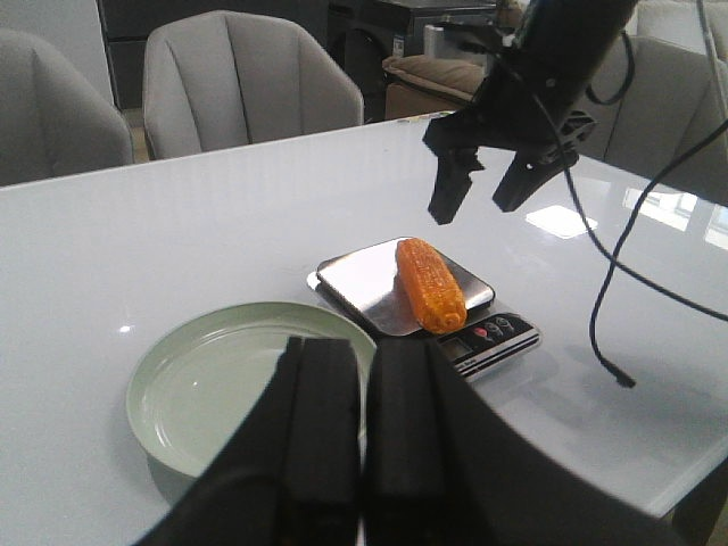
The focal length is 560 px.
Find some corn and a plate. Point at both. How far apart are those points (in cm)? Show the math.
Corn: pixel (436, 296), depth ~ 46.3 cm
Plate: pixel (196, 386), depth ~ 45.1 cm
Offset in the image plane ~ 20.7 cm
Depth offset = 46.3 - 45.1 = 1.2 cm
Total distance = sqrt(offset in the image plane**2 + depth offset**2) = sqrt(20.7**2 + 1.2**2) = 20.7 cm
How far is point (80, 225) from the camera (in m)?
0.698
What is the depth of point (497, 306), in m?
0.539
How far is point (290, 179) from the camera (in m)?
0.854
